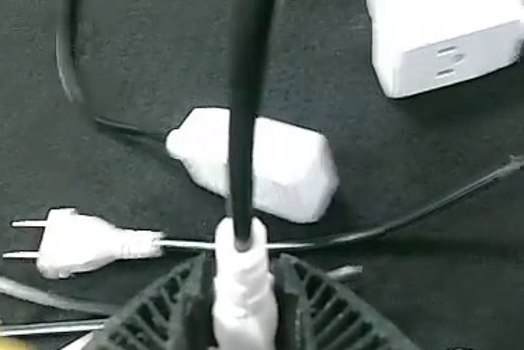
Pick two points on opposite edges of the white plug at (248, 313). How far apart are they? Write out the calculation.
Actual span ~ 1.2 cm
Opposite edges: (212, 313), (277, 313)
Span in pixels = 277 - 212 = 65 px
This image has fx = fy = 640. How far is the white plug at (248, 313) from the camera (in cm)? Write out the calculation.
Distance from the camera = focal length * actual span / span in pixels = 640 * 1.2 / 65 = 11.8 cm
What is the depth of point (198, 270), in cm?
12.4
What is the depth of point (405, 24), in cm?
21.9
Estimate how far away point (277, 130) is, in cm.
20.5
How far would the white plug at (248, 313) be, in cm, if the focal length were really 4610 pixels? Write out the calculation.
Distance from the camera = focal length * actual span / span in pixels = 4610 * 1.2 / 65 = 85.1 cm
